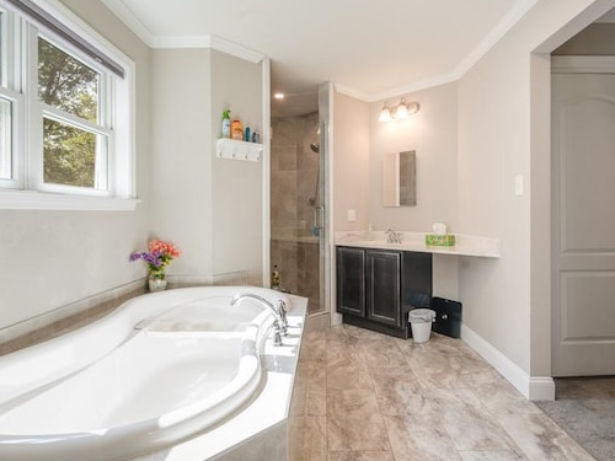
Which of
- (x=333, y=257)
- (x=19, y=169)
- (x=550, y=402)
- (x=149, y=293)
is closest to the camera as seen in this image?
(x=19, y=169)

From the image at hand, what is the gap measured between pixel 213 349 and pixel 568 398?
7.06 feet

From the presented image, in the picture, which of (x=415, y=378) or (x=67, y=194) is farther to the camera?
(x=415, y=378)

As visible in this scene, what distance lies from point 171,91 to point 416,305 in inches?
106

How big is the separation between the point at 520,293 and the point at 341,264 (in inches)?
65.3

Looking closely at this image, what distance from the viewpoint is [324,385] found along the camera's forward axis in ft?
7.18

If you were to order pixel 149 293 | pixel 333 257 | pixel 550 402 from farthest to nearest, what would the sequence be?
pixel 333 257 → pixel 149 293 → pixel 550 402

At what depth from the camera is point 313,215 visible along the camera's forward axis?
4.01 metres

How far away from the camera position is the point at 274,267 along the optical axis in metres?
4.12

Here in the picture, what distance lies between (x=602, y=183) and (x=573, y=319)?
919 millimetres

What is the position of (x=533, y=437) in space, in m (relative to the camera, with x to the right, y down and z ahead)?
(1.11, 1.01, 1.59)

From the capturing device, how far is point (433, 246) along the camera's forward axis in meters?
2.91

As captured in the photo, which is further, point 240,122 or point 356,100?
point 356,100

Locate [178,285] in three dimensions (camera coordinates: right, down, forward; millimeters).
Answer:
(-947, 413, 2617)

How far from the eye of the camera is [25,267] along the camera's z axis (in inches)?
61.6

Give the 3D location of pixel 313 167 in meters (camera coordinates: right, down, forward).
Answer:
(0.08, -0.76, 4.10)

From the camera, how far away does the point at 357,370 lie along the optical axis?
93.8 inches

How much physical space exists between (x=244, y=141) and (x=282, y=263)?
6.20 feet

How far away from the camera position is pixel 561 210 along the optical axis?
7.01ft

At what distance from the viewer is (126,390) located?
1.75 meters

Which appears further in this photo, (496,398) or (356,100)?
(356,100)

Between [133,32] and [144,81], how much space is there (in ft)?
1.01

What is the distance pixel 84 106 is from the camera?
2113 mm
